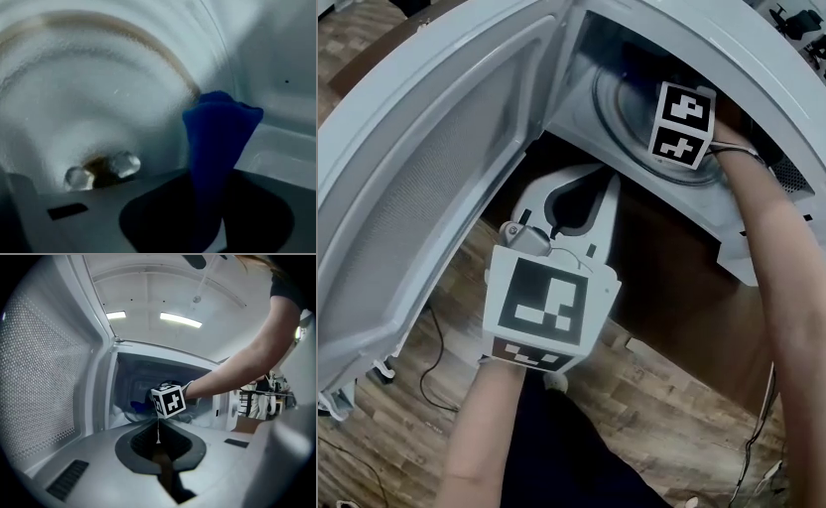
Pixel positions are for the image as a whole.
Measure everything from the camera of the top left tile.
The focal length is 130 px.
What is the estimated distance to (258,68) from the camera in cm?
10.3

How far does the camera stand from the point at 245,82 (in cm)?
12.4

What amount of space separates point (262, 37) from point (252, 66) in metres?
0.04

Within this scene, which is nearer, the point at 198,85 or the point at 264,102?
the point at 198,85

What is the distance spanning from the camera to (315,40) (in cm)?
3.8

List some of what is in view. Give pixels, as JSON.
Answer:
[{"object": "glass turntable plate", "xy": [74, 53]}, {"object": "brownish ring", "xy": [104, 22]}]

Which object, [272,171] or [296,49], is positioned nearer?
[296,49]

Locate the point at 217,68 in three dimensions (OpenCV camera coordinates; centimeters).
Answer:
(5.4, -5.5, 10.7)

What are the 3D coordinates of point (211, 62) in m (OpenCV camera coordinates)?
(0.044, -0.057, 0.101)

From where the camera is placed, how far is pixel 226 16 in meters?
0.08

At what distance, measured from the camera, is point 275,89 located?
10.8cm

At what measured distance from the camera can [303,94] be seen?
0.08 metres

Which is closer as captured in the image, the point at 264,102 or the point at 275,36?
the point at 275,36

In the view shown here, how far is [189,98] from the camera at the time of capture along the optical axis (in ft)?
0.34

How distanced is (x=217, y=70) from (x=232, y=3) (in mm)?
63

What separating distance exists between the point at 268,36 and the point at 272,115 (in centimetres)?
11.7

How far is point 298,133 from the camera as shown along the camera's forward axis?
119 millimetres

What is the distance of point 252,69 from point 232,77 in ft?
0.08
